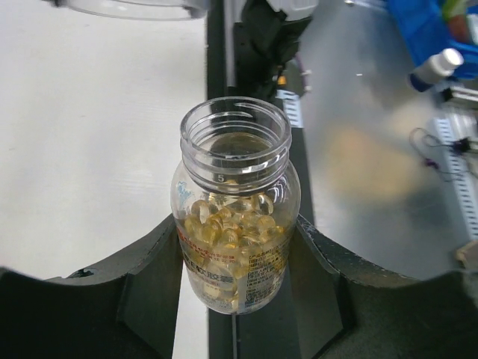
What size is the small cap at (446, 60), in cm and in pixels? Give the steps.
Physical size ≈ 4.6 cm
Endpoints: (440, 65), (459, 52)
Size in pixels = √((459 - 440)² + (65 - 52)²) = 23 px
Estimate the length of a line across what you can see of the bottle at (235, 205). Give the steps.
Physical size ≈ 5.1 cm
Endpoints: (171, 205), (299, 205)
Size in pixels = 299 - 171 = 128 px
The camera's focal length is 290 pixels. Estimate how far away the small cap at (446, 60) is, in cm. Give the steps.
Distance from the camera = focal length · physical size / size in pixels = 290 · 4.6 / 23 = 58.0 cm
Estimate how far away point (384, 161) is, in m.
0.53
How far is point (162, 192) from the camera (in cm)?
38.9
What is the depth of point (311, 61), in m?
0.56
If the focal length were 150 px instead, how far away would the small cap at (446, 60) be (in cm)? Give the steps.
Distance from the camera = focal length · physical size / size in pixels = 150 · 4.6 / 23 = 30.0 cm
